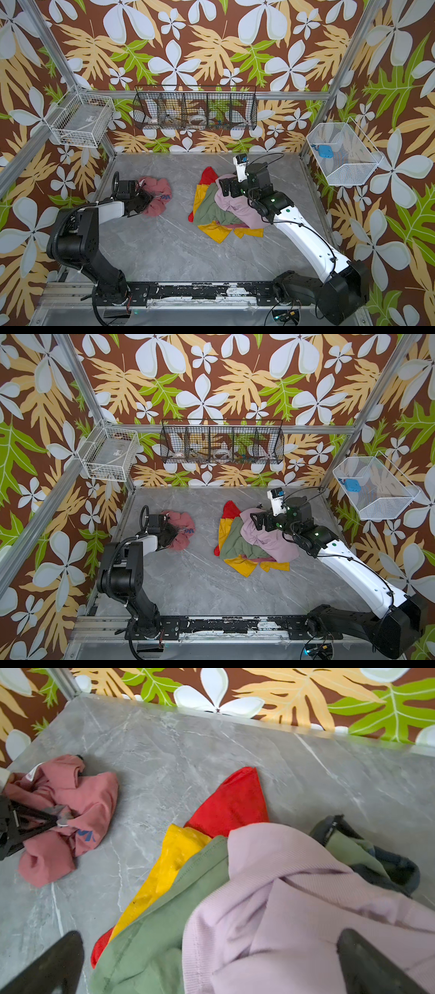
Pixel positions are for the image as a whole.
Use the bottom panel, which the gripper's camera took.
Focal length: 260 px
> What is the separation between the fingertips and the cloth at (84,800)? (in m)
0.416
